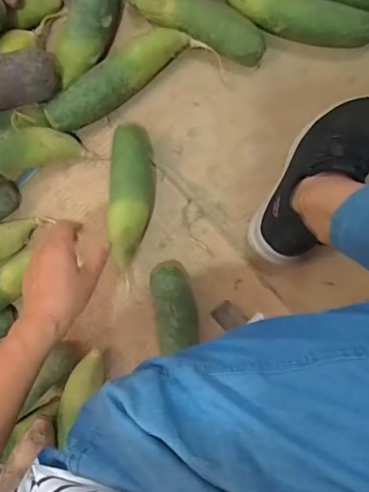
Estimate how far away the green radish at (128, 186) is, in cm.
61.0
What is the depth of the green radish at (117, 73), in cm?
60.2
